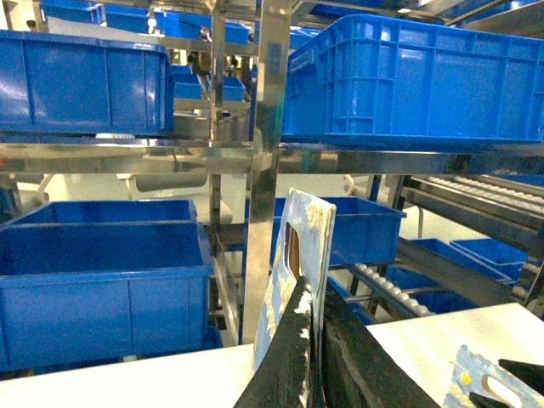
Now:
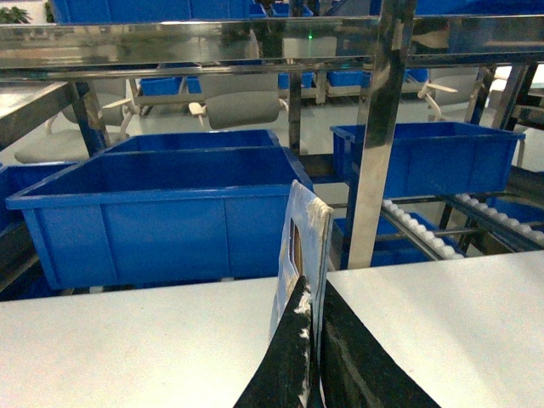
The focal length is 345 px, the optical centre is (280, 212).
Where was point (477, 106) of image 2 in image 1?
[373, 186]
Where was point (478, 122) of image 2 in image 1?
[376, 198]
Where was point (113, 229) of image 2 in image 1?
[9, 313]
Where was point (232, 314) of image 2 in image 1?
[127, 396]
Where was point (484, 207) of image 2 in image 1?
[376, 277]
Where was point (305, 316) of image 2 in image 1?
on the gripper
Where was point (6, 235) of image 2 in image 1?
out of view
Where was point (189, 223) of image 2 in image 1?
[93, 305]
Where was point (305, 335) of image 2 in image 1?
on the gripper
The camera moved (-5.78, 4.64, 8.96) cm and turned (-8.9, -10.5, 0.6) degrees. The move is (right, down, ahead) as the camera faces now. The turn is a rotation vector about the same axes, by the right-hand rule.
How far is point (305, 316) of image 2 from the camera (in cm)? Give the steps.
Same point in image 1: it moves with the camera, so can't triangulate
Depth ≈ 8.0 cm
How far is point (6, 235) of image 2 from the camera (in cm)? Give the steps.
Same point in image 1: out of view, so can't triangulate
Depth ≈ 69.0 cm
